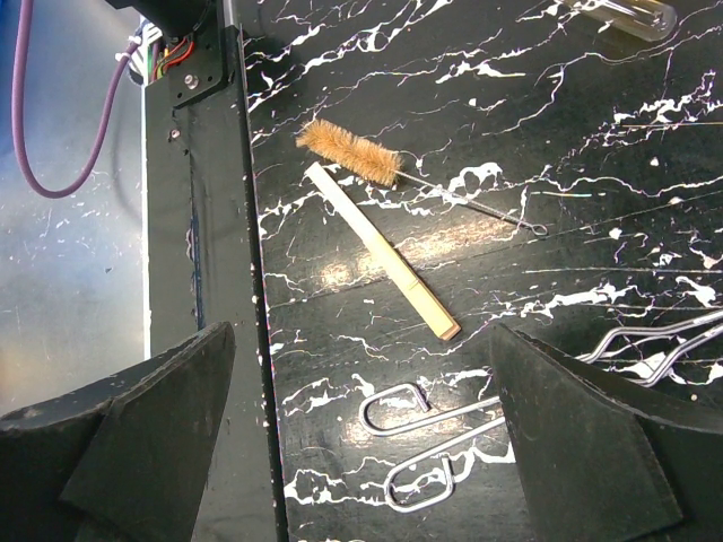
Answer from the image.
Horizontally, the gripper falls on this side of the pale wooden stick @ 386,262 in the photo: left
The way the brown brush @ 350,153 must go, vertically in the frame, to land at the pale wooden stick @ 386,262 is down.
